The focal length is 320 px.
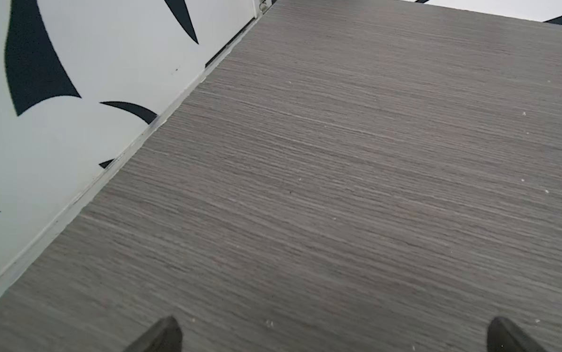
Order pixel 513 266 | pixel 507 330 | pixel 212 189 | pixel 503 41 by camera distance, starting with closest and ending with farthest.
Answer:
pixel 507 330, pixel 513 266, pixel 212 189, pixel 503 41

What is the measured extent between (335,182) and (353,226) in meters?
0.034

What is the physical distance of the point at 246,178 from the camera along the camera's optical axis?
0.231m

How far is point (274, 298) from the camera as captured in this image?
6.96 inches

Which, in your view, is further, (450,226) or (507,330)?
(450,226)

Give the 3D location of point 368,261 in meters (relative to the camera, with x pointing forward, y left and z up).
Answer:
(0.180, -0.052, -0.045)

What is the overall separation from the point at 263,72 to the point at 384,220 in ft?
0.605

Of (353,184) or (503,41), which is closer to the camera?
(353,184)

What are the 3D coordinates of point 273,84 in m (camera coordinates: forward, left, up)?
(0.295, 0.005, 0.080)

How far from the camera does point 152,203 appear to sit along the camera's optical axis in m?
0.229

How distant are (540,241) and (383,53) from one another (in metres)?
0.213

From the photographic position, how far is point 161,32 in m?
0.337

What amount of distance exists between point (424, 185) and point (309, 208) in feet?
0.261

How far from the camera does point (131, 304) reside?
7.43 inches

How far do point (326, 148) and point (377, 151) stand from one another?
38 mm

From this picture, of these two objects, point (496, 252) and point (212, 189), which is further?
point (212, 189)

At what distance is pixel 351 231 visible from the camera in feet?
0.633

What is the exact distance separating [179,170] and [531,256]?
235mm

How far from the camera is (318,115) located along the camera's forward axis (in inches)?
10.31

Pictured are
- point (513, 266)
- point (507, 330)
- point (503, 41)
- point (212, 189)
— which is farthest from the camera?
point (503, 41)

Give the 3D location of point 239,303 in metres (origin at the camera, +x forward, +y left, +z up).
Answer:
(0.179, 0.020, -0.063)

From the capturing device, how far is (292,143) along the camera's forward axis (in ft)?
0.808

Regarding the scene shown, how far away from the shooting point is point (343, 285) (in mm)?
175
